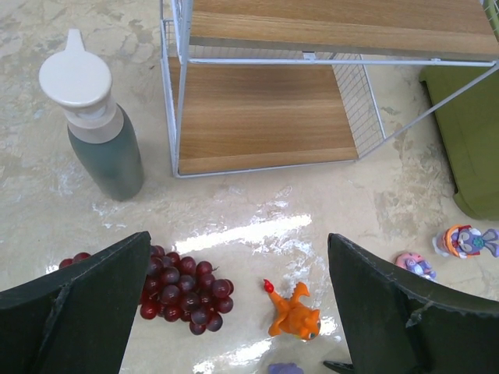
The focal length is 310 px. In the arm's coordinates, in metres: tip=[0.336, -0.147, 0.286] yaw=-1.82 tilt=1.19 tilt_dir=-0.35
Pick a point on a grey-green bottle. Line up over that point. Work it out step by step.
Grey-green bottle: at (75, 77)
Going straight down, the gripper lands at: (198, 272)
Error right in the image ≈ -0.110 m
Error up in the image ≈ 0.123 m
Image right, in the arm's axes = (cos(yaw), sin(yaw)) = (cos(-1.82), sin(-1.82)) = (-0.247, -0.969)
Image up, in the arm's axes = (-sin(yaw), cos(yaw)) = (0.969, -0.247)
Move = error right × image right + error up × image up = -0.110 × (-0.247, -0.969) + 0.123 × (0.969, -0.247) = (0.146, 0.076) m
New position = tip + move = (0.336, -0.147) + (0.146, 0.076) = (0.482, -0.071) m
Length of the move = √(0.146² + 0.076²) = 0.165 m
Already lined up (within 0.02 m)? 0.165 ≥ 0.02, so no
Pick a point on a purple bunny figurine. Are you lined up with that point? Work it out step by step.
Purple bunny figurine: at (472, 241)
Going straight down, the gripper lands at: (198, 272)
Error right in the image ≈ 0.393 m
Error up in the image ≈ 0.046 m
Image right, in the arm's axes = (cos(yaw), sin(yaw)) = (cos(-1.82), sin(-1.82)) = (-0.247, -0.969)
Image up, in the arm's axes = (-sin(yaw), cos(yaw)) = (0.969, -0.247)
Move = error right × image right + error up × image up = 0.393 × (-0.247, -0.969) + 0.046 × (0.969, -0.247) = (-0.052, -0.392) m
New position = tip + move = (0.336, -0.147) + (-0.052, -0.392) = (0.284, -0.539) m
Length of the move = √((-0.052)² + (-0.392)²) = 0.395 m
Lined up (within 0.02 m)? 0.395 ≥ 0.02, so no
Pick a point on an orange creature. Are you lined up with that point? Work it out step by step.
Orange creature: at (297, 319)
Going straight down, the gripper lands at: (198, 272)
Error right in the image ≈ 0.119 m
Error up in the image ≈ -0.054 m
Image right, in the arm's axes = (cos(yaw), sin(yaw)) = (cos(-1.82), sin(-1.82)) = (-0.247, -0.969)
Image up, in the arm's axes = (-sin(yaw), cos(yaw)) = (0.969, -0.247)
Move = error right × image right + error up × image up = 0.119 × (-0.247, -0.969) + (-0.054) × (0.969, -0.247) = (-0.082, -0.102) m
New position = tip + move = (0.336, -0.147) + (-0.082, -0.102) = (0.254, -0.249) m
Length of the move = √((-0.082)² + (-0.102)²) = 0.131 m
Lined up (within 0.02 m)? 0.131 ≥ 0.02, so no
